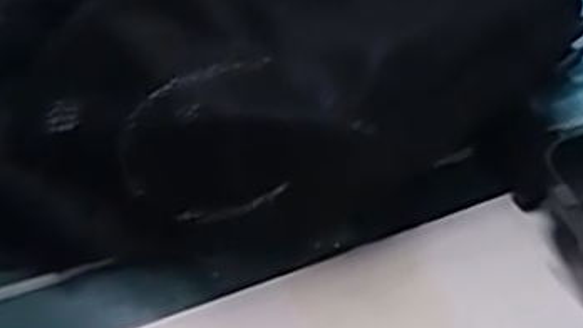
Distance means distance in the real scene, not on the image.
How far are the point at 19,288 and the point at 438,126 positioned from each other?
165 millimetres

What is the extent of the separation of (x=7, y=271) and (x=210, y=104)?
9.5 cm

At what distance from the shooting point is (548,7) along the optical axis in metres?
0.40

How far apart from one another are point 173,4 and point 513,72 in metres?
0.14

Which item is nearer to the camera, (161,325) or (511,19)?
(161,325)

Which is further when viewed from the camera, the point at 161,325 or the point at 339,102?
the point at 339,102

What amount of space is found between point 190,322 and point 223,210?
0.04m

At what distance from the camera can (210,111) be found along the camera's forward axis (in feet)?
1.21

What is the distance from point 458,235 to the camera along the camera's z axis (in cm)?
37.3

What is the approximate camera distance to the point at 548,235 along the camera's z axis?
0.37 metres

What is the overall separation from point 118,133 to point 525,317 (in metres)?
0.16

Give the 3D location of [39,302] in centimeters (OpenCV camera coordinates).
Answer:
(-8.8, 4.8, 35.3)

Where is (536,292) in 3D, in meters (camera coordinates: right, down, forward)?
(0.083, 0.043, 0.349)

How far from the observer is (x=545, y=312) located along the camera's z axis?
342 millimetres

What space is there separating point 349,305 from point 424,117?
8.4 cm

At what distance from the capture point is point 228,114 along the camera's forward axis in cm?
36.9

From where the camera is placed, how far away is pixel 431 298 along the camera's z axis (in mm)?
347

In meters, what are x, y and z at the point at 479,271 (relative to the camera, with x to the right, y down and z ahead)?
(0.066, 0.038, 0.357)

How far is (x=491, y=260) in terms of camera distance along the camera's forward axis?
36.2cm

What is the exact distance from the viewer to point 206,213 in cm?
36.6
